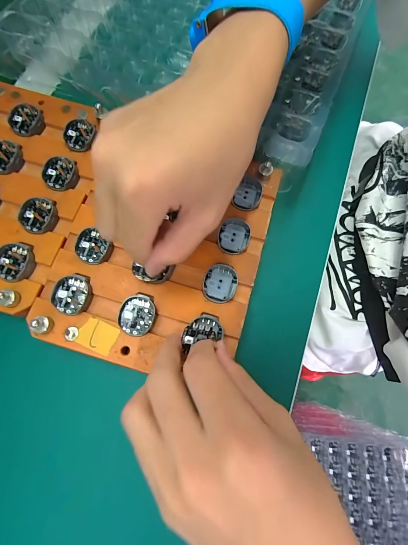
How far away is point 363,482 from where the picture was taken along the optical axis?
1.505 ft

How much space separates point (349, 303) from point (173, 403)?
29.8 centimetres

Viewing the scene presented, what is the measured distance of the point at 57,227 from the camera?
8.45 inches

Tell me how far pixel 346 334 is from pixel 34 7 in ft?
1.594

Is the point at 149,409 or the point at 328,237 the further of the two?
the point at 328,237

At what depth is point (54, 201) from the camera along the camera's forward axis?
0.716 feet

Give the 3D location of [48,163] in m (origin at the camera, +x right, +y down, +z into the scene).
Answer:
(-0.127, -0.089, 0.222)

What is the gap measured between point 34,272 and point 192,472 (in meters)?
0.176

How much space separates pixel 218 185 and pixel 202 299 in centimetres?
9.2

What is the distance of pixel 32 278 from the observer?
20.3 centimetres

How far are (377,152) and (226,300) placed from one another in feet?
1.132

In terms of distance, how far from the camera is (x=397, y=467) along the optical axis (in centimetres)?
46.5

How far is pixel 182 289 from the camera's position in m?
0.204

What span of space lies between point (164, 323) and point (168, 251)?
0.222 ft

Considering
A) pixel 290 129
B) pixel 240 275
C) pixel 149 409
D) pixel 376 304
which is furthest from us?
pixel 376 304

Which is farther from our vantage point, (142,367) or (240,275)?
(240,275)

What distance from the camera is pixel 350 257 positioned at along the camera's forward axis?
1.175ft

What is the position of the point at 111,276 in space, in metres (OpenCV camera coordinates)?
(-0.069, 0.003, 0.203)

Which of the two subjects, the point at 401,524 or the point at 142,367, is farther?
the point at 401,524

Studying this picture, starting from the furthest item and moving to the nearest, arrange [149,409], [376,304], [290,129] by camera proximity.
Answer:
[376,304]
[290,129]
[149,409]

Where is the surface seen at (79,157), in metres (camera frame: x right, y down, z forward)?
(-0.106, -0.098, 0.232)

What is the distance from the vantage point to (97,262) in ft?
0.674

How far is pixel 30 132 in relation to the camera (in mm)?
234
